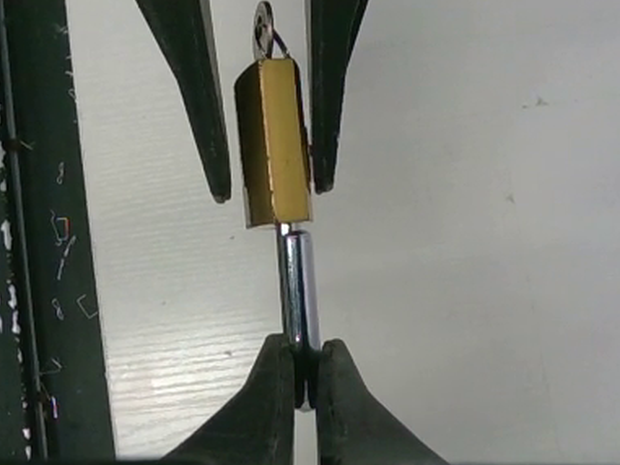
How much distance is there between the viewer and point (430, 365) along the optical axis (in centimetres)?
34.7

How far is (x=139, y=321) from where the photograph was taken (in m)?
0.35

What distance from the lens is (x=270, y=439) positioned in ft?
0.28

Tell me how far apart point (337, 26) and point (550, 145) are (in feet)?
0.85

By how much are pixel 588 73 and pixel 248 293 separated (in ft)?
0.78

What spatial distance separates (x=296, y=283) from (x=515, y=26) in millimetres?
294

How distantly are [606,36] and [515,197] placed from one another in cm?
11.5

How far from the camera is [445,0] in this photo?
386 millimetres

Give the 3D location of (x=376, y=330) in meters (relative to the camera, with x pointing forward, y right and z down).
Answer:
(0.350, 0.037, 0.055)

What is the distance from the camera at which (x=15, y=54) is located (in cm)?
38.5

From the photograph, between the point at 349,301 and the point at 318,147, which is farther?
the point at 349,301

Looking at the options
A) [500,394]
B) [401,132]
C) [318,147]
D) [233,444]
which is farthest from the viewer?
[401,132]

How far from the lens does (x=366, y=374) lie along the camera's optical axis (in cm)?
34.5

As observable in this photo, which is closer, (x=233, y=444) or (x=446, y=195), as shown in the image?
(x=233, y=444)

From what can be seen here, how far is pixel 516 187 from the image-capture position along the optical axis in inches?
14.42

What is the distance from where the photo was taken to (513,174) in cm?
36.8

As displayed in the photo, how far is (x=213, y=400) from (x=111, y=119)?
169 millimetres

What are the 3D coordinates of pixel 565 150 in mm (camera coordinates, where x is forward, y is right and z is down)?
(371, 148, -47)

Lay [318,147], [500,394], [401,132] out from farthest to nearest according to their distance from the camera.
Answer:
[401,132] > [500,394] > [318,147]

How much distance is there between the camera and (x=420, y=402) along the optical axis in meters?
0.34

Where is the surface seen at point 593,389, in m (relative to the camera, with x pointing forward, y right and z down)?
(0.347, 0.158, 0.087)

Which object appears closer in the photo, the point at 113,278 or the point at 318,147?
the point at 318,147
